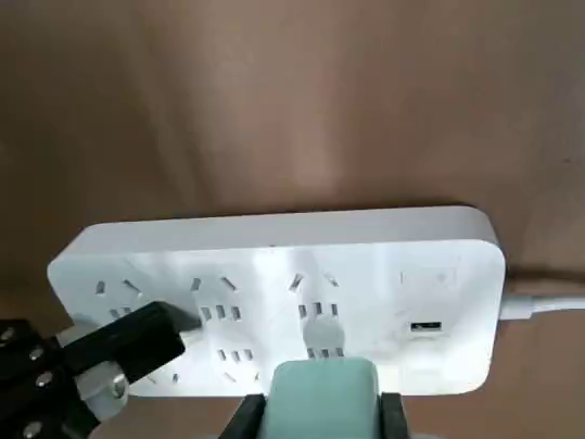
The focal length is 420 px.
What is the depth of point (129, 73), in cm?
14.8
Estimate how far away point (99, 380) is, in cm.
14.6
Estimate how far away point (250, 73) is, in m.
0.15
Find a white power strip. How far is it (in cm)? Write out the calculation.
Pixel: (397, 288)
Endpoints: (71, 316), (501, 298)
Size in pixels = √((501 - 71)² + (316 - 298)²) = 430 px
True size ≈ 17.9 cm
Distance from the camera = focal length × true size / size in pixels = 420 × 17.9 / 430 = 17.5 cm
